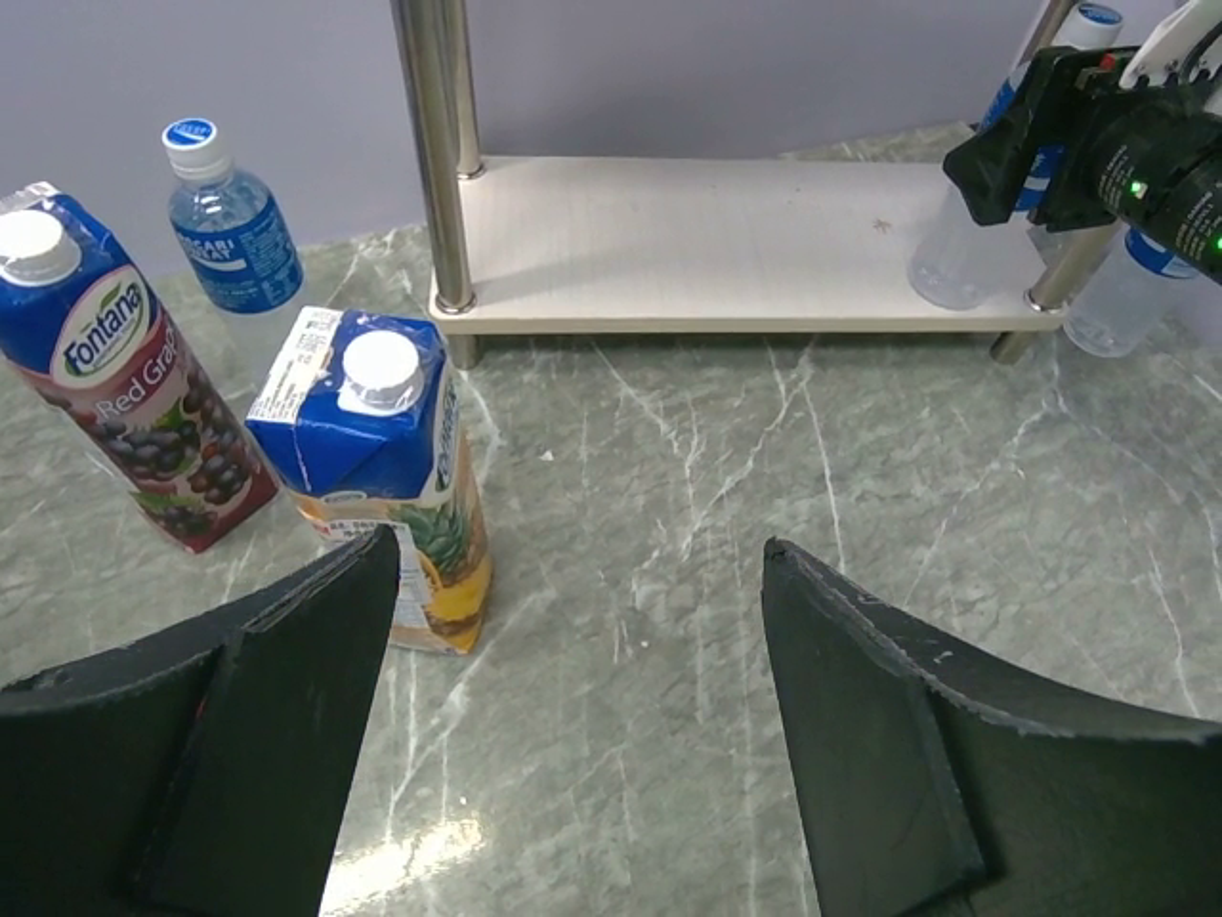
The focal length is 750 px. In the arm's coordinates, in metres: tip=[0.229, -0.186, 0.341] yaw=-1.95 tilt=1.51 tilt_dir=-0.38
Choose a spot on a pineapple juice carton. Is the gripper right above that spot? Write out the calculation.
Pineapple juice carton: pixel (354, 411)
Where the gripper would land: (544, 837)
Error right in the picture: about -0.087 m
Error up in the picture: about 0.112 m
Picture right, in the arm's axes = (cos(yaw), sin(yaw)) = (cos(-1.95), sin(-1.95)) = (-0.370, -0.929)
Picture up, in the arm's axes = (-sin(yaw), cos(yaw)) = (0.929, -0.370)
Move = error right * picture right + error up * picture up = -0.087 * (-0.370, -0.929) + 0.112 * (0.929, -0.370) = (0.136, 0.039) m
New position = tip + move = (0.229, -0.186) + (0.136, 0.039) = (0.365, -0.147) m
Length of the move = sqrt(0.136^2 + 0.039^2) = 0.141 m
Lined up (within 0.02 m)? 0.141 >= 0.02, so no
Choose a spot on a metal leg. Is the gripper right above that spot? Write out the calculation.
Metal leg: pixel (426, 119)
Where the gripper would land: (544, 837)
Error right in the picture: about -0.094 m
Error up in the picture: about 0.332 m
Picture right, in the arm's axes = (cos(yaw), sin(yaw)) = (cos(-1.95), sin(-1.95)) = (-0.370, -0.929)
Picture up, in the arm's axes = (-sin(yaw), cos(yaw)) = (0.929, -0.370)
Move = error right * picture right + error up * picture up = -0.094 * (-0.370, -0.929) + 0.332 * (0.929, -0.370) = (0.343, -0.036) m
New position = tip + move = (0.229, -0.186) + (0.343, -0.036) = (0.572, -0.222) m
Length of the move = sqrt(0.343^2 + (-0.036)^2) = 0.345 m
Lined up (within 0.02 m)? 0.345 >= 0.02, so no
